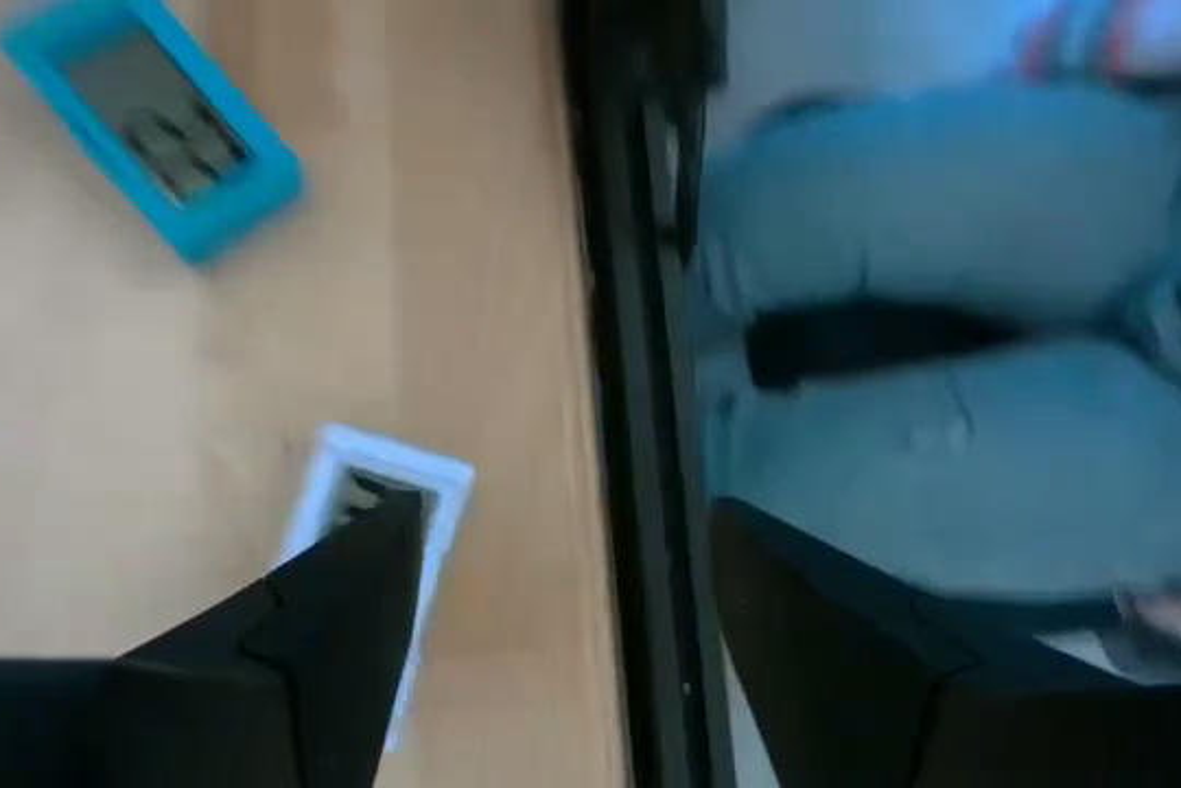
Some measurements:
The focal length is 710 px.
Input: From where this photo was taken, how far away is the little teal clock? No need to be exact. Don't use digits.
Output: one hundred sixty-two millimetres
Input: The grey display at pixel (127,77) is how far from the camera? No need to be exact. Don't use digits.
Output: one hundred sixty-two millimetres
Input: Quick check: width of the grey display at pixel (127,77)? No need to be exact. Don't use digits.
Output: twenty millimetres
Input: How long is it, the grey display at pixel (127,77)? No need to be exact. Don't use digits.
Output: forty-two millimetres
